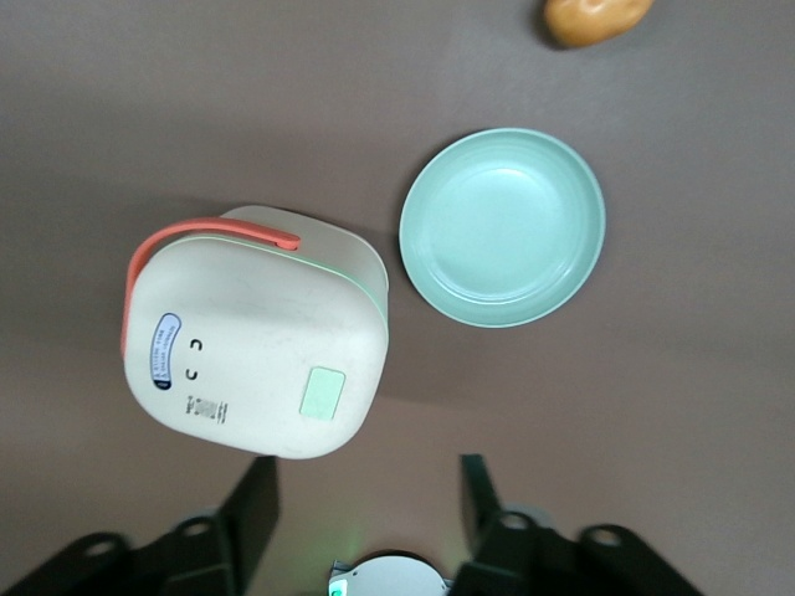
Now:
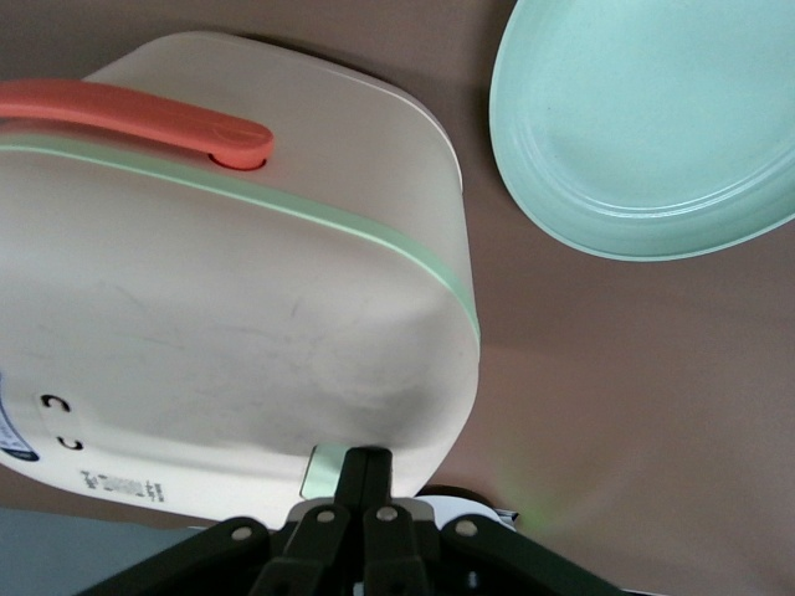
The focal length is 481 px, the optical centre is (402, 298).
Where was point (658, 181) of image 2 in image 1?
[497, 282]
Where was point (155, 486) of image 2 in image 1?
[225, 406]
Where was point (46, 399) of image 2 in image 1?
[193, 342]
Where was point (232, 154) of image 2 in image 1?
[284, 243]
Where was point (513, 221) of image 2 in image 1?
[422, 309]
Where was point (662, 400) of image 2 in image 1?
[544, 444]
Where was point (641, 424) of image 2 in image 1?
[535, 468]
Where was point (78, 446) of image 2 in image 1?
[195, 376]
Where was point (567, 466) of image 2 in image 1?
hidden
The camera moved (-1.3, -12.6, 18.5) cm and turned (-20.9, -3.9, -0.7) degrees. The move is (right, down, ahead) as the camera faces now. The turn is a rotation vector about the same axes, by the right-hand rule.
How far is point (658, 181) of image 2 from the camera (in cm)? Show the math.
Same point in image 1: (497, 282)
Lens distortion: small
Without the rotation = (497, 282) rotated by (20.9, 3.9, 0.7) degrees = (543, 95)
Shift in x = 543 - 658 = -115 px
Pixels from centre = 543 - 402 = 141 px
Depth = (focal length * move right - pixels from centre * move ahead) / shift = (481 * (-1.3) - 141 * 18.5) / (-115) = (-625.3 - 2608.5) / (-115) = -3233.8 / (-115) = 28.1 cm
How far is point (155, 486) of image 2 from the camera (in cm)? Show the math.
Same point in image 1: (225, 406)
Lens distortion: small
Without the rotation = (225, 406) rotated by (20.9, 3.9, 0.7) degrees = (263, 226)
Shift in y = 226 - 486 = -260 px
Pixels from centre = 226 - 298 = -72 px
Depth = (focal length * move down - pixels from centre * move ahead) / shift = (481 * (-12.6) - (-72) * 18.5) / (-260) = (-6060.6 - (-1332)) / (-260) = -4728.6 / (-260) = 18.2 cm
